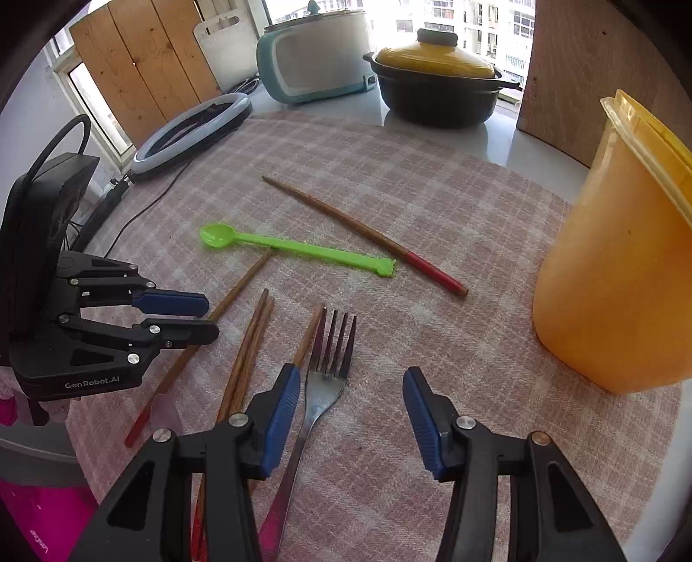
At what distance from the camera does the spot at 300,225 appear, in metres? approx. 0.21 metres
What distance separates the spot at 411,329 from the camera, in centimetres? approx. 16 centimetres
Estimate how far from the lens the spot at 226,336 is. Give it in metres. approx. 0.18 metres
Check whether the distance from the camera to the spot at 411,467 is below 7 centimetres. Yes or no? no
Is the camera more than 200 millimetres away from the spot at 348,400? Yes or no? no
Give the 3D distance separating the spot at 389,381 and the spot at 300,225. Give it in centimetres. approx. 14 centimetres
